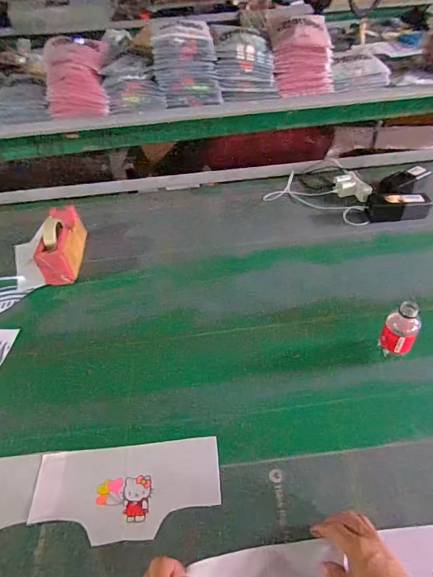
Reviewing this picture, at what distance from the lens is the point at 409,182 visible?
39.62 inches

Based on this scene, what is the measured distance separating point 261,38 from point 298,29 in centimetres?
15.8

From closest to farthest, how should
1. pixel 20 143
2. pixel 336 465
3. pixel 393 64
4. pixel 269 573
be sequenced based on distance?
pixel 269 573
pixel 336 465
pixel 20 143
pixel 393 64

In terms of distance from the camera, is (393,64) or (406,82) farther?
(393,64)

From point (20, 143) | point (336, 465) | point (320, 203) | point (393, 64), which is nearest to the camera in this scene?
point (336, 465)

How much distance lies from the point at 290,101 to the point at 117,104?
72.4cm

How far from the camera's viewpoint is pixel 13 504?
592mm

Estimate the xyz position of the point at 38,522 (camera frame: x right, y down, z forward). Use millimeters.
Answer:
(-266, 350, 571)

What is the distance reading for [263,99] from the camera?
159.5cm

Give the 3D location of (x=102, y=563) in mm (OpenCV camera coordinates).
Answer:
(-159, 383, 533)

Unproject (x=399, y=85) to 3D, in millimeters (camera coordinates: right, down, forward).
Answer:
(781, -867, 1635)

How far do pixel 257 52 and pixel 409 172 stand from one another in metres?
0.833

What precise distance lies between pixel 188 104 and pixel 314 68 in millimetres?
523

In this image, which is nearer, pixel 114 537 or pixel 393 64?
pixel 114 537

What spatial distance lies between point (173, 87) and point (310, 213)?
903 mm

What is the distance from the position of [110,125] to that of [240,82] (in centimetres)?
57.7

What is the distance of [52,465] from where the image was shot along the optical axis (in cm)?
62.9

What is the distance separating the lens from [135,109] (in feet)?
5.255

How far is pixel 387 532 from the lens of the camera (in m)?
0.530

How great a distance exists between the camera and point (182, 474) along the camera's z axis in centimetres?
60.1

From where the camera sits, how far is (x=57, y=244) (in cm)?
88.9

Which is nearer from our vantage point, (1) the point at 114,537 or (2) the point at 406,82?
(1) the point at 114,537

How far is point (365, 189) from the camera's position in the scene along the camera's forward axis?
106.4 cm
